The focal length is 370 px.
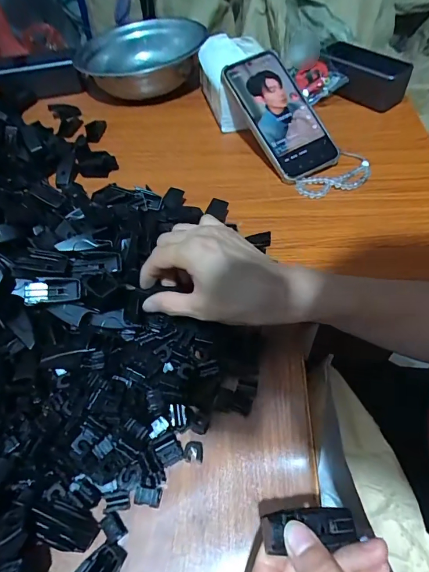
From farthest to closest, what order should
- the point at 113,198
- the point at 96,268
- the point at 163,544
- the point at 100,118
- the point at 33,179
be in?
1. the point at 100,118
2. the point at 33,179
3. the point at 113,198
4. the point at 96,268
5. the point at 163,544

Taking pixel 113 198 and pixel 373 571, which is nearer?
pixel 373 571

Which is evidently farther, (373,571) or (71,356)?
(71,356)

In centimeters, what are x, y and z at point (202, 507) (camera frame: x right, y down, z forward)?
(-0.8, 14.9, 25.1)

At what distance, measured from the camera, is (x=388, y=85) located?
1.643 feet

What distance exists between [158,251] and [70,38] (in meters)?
2.238

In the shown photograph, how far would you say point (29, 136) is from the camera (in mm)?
478

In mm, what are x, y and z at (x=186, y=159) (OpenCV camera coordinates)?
(-36, -165, 486)

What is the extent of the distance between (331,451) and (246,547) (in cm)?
20.3

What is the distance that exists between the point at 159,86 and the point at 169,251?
0.371 m

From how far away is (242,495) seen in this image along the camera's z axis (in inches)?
10.02

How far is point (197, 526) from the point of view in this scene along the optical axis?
0.802 feet

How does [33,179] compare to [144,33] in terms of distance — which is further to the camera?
[144,33]

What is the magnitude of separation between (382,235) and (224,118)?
26.6 cm

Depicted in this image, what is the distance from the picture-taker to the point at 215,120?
0.530 meters

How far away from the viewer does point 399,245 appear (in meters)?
0.382

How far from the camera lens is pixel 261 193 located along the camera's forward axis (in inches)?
17.21

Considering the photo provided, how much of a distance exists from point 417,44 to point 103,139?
169.2cm

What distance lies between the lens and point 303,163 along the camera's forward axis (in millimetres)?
442

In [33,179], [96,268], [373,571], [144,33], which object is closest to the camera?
[373,571]

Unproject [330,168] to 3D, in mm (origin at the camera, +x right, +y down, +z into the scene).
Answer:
(142, -144, 454)

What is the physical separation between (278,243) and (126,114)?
1.089 feet

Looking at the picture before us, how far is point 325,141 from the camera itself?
0.453 metres
